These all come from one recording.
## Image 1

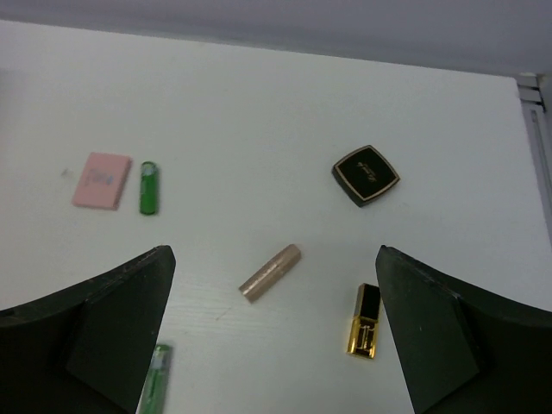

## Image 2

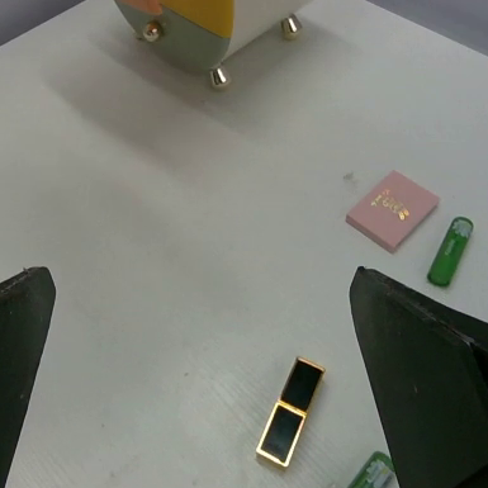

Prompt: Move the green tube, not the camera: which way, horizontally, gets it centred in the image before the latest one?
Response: Right

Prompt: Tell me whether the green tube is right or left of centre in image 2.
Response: Right

